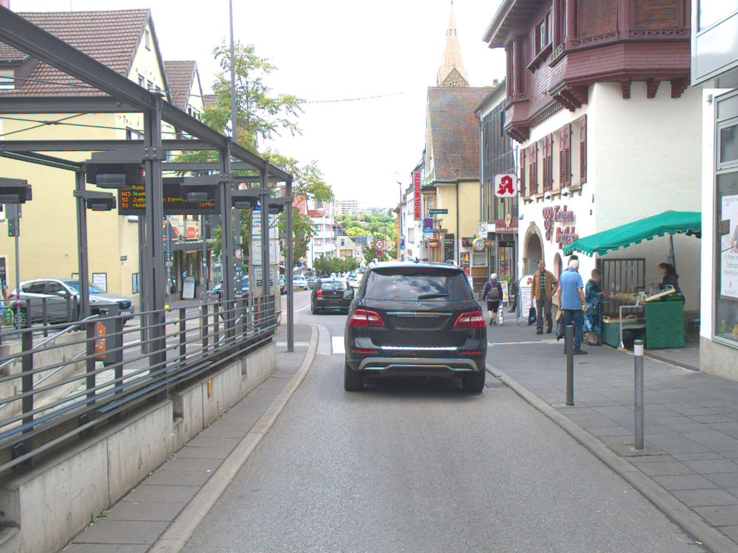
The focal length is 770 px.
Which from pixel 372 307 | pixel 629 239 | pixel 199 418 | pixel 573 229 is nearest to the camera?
pixel 199 418

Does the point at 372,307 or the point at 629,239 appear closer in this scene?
the point at 372,307

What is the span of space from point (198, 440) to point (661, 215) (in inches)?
457

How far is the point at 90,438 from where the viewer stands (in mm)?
4777

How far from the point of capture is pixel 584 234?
724 inches

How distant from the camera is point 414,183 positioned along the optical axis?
213ft

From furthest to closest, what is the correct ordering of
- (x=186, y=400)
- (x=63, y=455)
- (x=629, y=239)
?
(x=629, y=239), (x=186, y=400), (x=63, y=455)

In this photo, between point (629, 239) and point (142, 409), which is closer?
point (142, 409)

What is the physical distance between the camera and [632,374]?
1162 centimetres

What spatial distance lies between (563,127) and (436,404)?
13.0m

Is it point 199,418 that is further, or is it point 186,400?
point 199,418

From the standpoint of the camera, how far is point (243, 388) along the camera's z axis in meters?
9.36

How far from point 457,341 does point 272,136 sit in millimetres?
13344

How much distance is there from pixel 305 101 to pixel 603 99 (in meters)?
7.89

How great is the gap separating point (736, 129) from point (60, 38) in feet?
29.5

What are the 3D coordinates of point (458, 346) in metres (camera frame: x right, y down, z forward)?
(1.13, 0.85, 9.61)

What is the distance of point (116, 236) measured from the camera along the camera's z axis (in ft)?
112

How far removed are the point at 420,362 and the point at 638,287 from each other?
9.26m

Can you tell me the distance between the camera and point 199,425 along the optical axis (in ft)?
23.7

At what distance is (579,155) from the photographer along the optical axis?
19270mm

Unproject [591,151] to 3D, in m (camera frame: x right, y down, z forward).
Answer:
(5.17, -2.77, 17.61)

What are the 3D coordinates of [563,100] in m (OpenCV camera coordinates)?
(4.86, -4.19, 18.96)

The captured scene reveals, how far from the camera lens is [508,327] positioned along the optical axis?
21744 mm
